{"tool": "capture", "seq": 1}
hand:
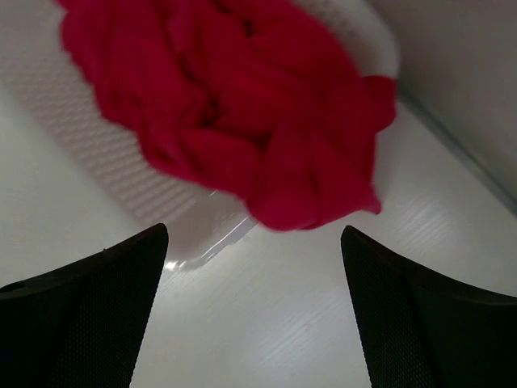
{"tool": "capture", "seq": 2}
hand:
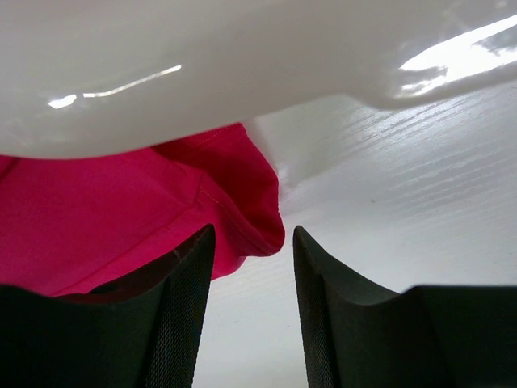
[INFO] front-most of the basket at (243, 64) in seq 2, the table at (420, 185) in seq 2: basket
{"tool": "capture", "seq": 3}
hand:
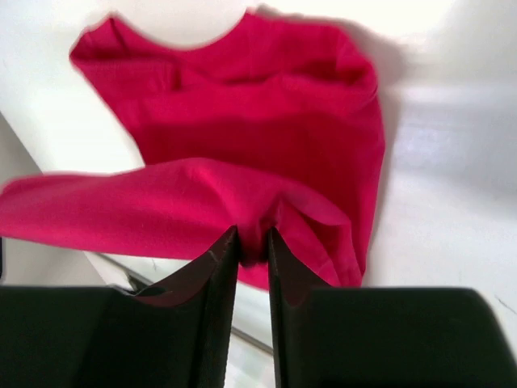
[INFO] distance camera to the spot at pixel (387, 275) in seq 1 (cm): 9.2
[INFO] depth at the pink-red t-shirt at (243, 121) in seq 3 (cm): 22.5
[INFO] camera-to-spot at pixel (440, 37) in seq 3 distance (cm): 13.7
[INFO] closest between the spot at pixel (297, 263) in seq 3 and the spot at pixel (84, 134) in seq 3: spot at pixel (297, 263) in seq 3
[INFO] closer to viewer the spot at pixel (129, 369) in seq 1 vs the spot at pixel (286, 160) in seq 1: spot at pixel (129, 369) in seq 1
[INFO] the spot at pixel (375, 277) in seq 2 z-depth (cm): 20.1
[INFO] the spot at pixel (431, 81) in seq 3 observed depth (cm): 14.8
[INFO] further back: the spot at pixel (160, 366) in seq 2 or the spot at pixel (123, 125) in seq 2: spot at pixel (123, 125) in seq 2
